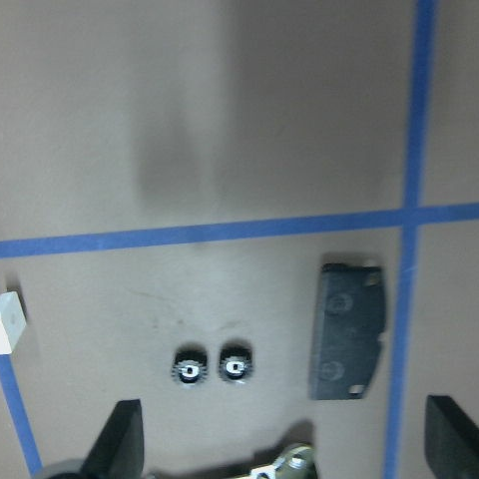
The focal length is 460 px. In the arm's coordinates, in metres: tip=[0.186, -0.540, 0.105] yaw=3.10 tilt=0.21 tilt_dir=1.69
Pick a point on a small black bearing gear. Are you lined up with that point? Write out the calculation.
Small black bearing gear: at (190, 363)
Spot straight below the gripper: (260, 281)
Offset right in the picture ≈ -0.044 m
Offset up in the picture ≈ -0.052 m
Picture right, in the arm's axes = (cos(yaw), sin(yaw)) = (cos(3.10), sin(3.10)) = (-0.999, 0.042)
Picture up, in the arm's axes = (-sin(yaw), cos(yaw)) = (-0.042, -0.999)
Move = offset right × picture right + offset up × picture up = -0.044 × (-0.999, 0.042) + (-0.052) × (-0.042, -0.999) = (0.046, 0.050) m
Target = tip + move = (0.186, -0.540) + (0.046, 0.050) = (0.232, -0.490) m
Length of the move = √(0.046² + 0.050²) = 0.068 m
Lined up (within 0.02 m)? 0.068 ≥ 0.02, so no
